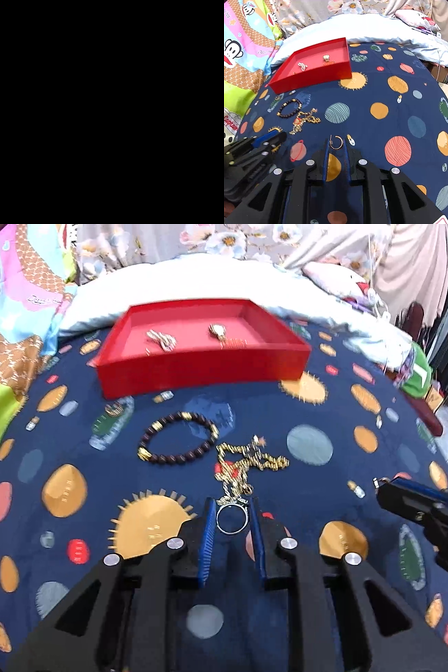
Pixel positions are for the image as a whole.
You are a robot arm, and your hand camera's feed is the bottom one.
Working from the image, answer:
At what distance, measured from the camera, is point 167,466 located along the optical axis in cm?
17.2

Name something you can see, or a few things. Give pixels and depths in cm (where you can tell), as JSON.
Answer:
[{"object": "red tray", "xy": [196, 372], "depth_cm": 21.5}, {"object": "tangled gold chain", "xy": [248, 461]}, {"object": "silver ring", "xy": [232, 519]}, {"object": "white pillow", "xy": [196, 278], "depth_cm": 53.5}, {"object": "dark bead bracelet", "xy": [179, 439]}, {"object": "pale chain", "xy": [163, 339]}]

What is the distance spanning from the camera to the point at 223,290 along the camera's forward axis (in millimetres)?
429

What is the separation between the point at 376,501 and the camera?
0.161m

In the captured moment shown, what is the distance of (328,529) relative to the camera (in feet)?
0.481

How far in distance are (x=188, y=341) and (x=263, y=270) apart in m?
0.936

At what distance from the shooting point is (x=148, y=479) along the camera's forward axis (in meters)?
0.164

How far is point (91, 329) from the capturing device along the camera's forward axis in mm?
343

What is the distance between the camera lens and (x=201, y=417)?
200 millimetres

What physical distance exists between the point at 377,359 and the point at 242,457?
0.624m

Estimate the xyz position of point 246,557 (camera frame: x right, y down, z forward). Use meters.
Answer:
(0.015, 0.077, 0.133)

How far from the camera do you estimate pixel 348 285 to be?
68.0 cm

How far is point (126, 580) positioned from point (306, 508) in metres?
0.141

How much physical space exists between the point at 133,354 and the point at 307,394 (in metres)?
0.254

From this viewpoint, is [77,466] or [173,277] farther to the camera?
[173,277]

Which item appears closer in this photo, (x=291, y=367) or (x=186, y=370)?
(x=186, y=370)

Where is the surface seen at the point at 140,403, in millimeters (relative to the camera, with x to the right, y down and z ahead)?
(-91, -48, 213)

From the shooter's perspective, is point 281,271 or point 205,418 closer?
point 205,418
